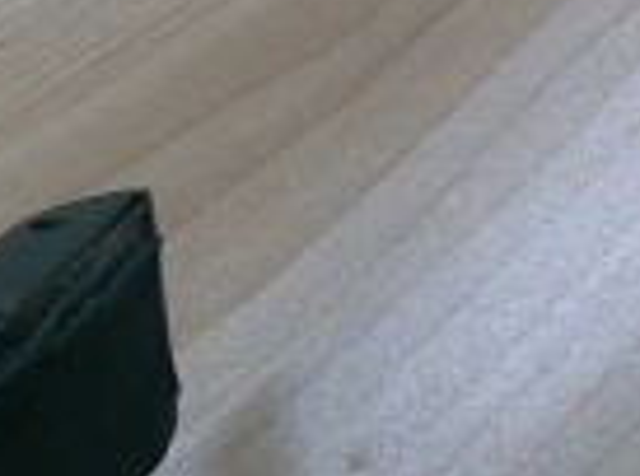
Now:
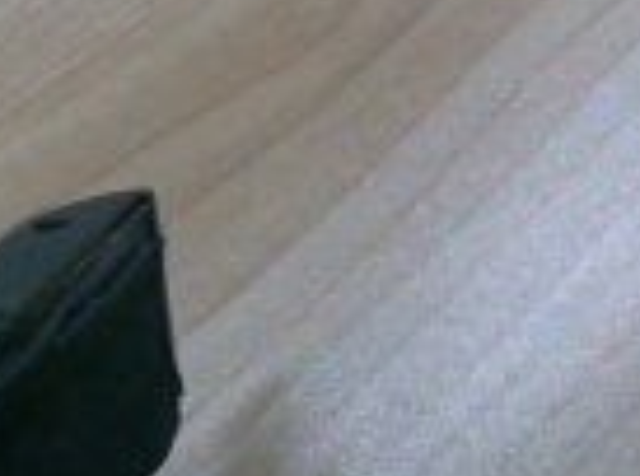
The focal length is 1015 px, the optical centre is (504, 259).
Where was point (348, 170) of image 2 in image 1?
[381, 157]
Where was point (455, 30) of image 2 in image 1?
[487, 21]
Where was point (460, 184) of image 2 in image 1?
[492, 173]
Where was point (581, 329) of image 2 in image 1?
[613, 317]
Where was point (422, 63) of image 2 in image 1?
[455, 53]
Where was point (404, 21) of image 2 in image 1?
[436, 11]
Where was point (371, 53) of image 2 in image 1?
[404, 43]
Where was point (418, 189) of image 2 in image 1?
[450, 177]
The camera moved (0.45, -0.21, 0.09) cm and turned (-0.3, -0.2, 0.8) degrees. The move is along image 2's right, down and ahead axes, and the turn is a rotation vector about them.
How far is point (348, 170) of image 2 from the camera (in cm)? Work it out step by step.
Match in image 1: (381, 157)
Lens distortion: small
Corrected for the turn = (381, 157) rotated by (0.3, 0.2, -0.8) degrees = (383, 153)
Parallax in x = 383 − 348 = 35 px
Pixels from centre = 383 − 504 = -121 px
Depth = (focal length × move right − pixels from centre × move ahead) ÷ parallax = (1015 × 0.45 − (-121) × 0.09) ÷ 35 = (456.75 − (-10.89)) ÷ 35 = 467.64 ÷ 35 = 13.4 cm
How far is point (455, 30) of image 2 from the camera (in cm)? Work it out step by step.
Match in image 1: (487, 21)
Lens distortion: small
Corrected for the turn = (487, 21) rotated by (0.3, 0.2, -0.8) degrees = (487, 16)
Parallax in x = 487 − 455 = 32 px
Pixels from centre = 487 − 504 = -17 px
Depth = (focal length × move right − pixels from centre × move ahead) ÷ parallax = (1015 × 0.45 − (-17) × 0.09) ÷ 32 = (456.75 − (-1.53)) ÷ 32 = 458.28 ÷ 32 = 14.3 cm
